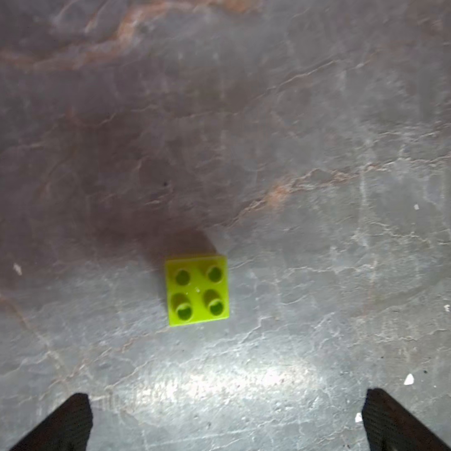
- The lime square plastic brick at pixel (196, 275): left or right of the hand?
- left
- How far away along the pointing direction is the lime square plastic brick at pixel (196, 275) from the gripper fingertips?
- 5.7 centimetres
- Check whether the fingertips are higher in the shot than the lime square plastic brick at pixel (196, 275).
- no
